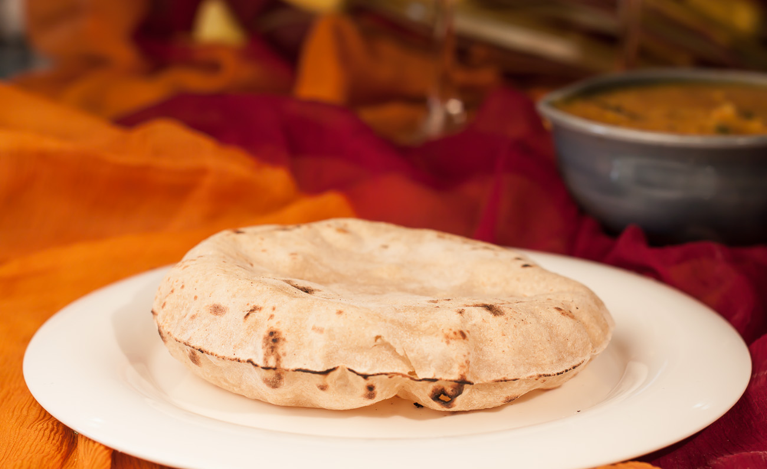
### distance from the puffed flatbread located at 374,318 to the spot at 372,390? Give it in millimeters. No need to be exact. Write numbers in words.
twenty-five millimetres

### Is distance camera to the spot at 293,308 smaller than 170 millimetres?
no

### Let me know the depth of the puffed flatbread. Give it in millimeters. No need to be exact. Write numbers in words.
four hundred six millimetres

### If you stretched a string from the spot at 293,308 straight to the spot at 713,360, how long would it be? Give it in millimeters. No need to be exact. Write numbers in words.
one hundred sixty millimetres

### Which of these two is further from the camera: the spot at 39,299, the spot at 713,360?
the spot at 39,299

